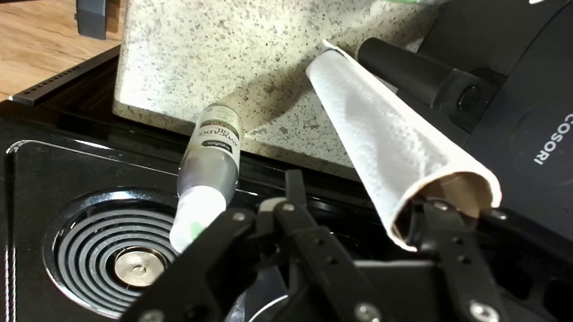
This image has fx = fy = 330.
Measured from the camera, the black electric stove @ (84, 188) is 0.37 meters away.
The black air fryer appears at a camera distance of 0.26 meters.
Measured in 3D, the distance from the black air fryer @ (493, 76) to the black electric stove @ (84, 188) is 0.42 meters.
